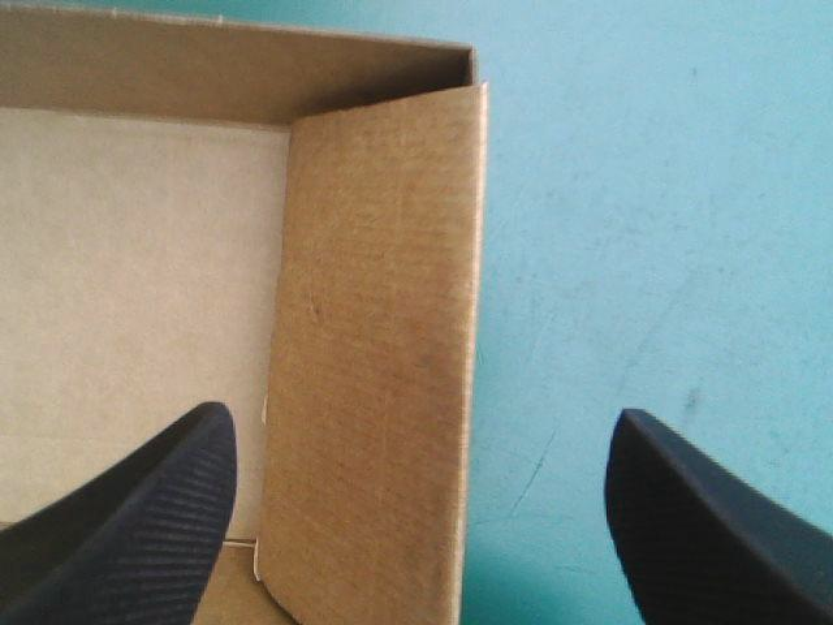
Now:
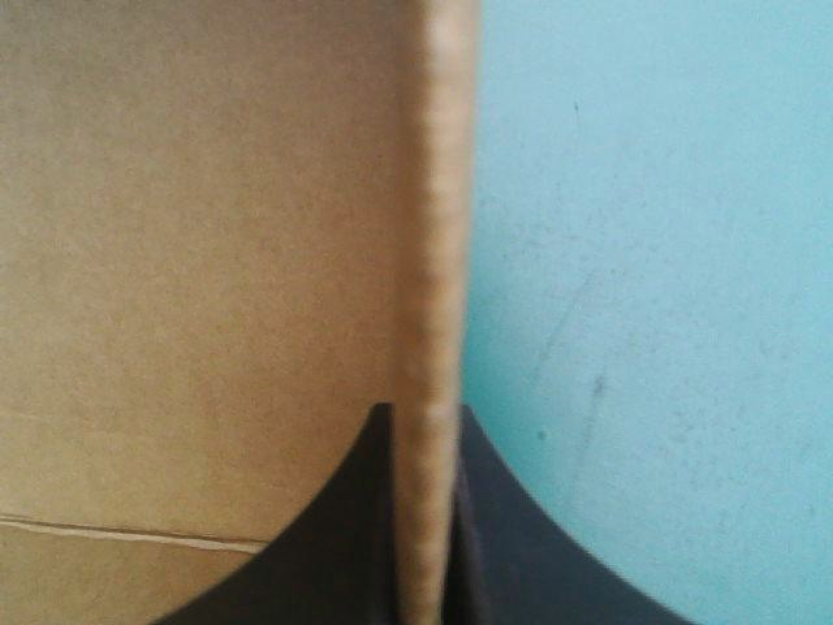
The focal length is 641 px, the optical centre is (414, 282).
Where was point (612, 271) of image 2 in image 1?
[719, 270]
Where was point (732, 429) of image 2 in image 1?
[829, 453]
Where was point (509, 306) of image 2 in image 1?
[598, 302]
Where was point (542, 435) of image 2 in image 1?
hidden
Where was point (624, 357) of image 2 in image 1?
[722, 369]
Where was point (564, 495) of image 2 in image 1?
hidden
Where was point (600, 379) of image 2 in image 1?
[694, 392]
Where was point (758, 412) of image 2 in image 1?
out of view
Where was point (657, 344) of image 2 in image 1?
[761, 356]
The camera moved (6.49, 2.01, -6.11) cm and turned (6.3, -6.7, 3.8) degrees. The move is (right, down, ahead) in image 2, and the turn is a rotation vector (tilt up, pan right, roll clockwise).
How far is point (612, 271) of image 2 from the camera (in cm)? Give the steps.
Same point in image 1: (719, 270)
Lens distortion: small
Corrected for the turn = (719, 270) rotated by (-6.3, 6.7, -3.8) degrees = (818, 318)
Parallax in x = 818 - 612 = 206 px
Pixels from centre = 818 - 414 = 404 px
Depth = (focal length · move right - pixels from centre · move ahead) / parallax = (641 · 6.49 - 404 · (-6.11)) / 206 = (4160.09 - (-2468.44)) / 206 = 6628.53 / 206 = 32.2 cm
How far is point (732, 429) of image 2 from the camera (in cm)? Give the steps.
Same point in image 1: (829, 453)
Lens distortion: small
Corrected for the turn = (829, 453) rotated by (-6.3, 6.7, -3.8) degrees = (978, 516)
Parallax in x = 978 - 732 = 246 px
Pixels from centre = 978 - 414 = 564 px
Depth = (focal length · move right - pixels from centre · move ahead) / parallax = (641 · 6.49 - 564 · (-6.11)) / 246 = (4160.09 - (-3446.04)) / 246 = 7606.13 / 246 = 30.9 cm
